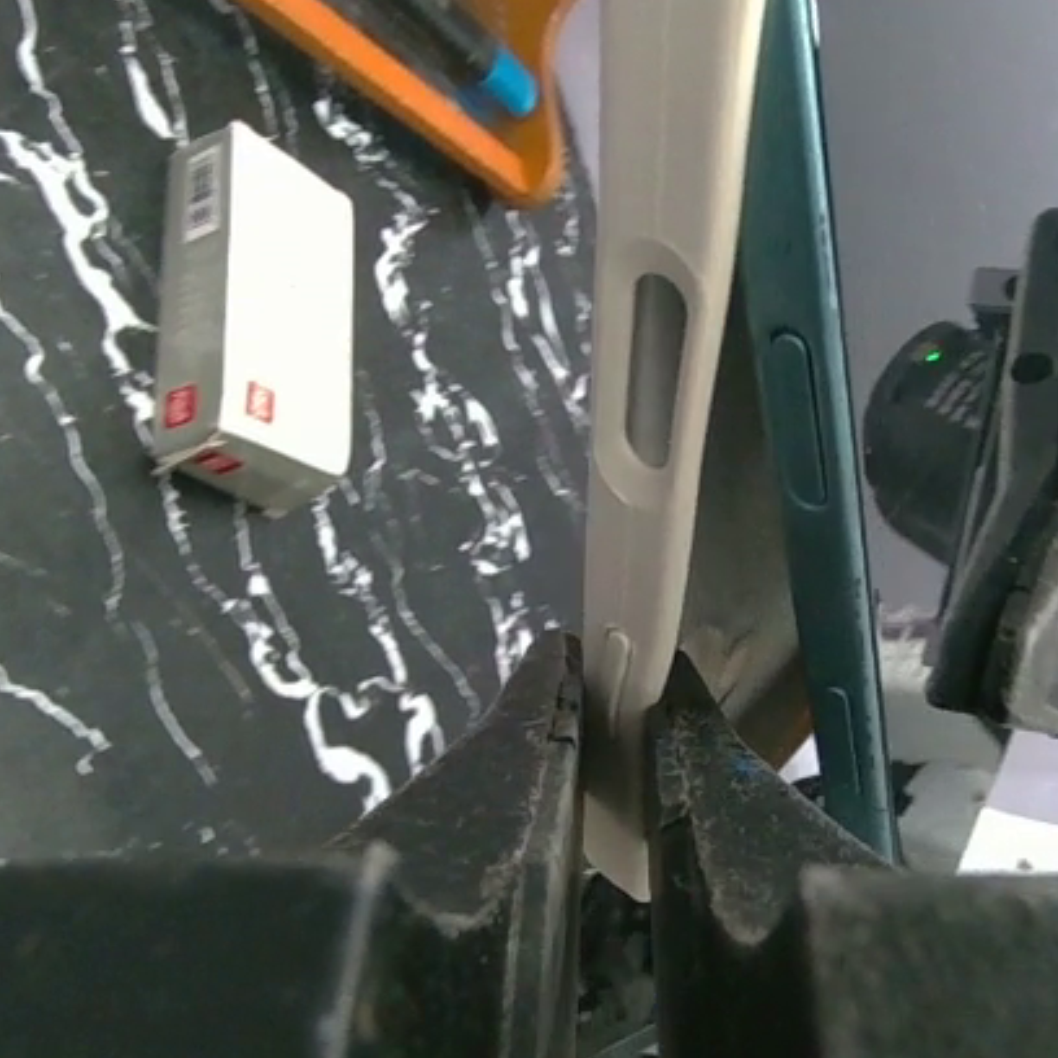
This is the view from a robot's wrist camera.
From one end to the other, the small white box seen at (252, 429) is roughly 4.8 inches.
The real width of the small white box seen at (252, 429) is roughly 2.4 inches.
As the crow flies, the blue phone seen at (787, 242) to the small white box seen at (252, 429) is 10.4 inches.
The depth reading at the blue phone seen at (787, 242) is 4.4 inches.
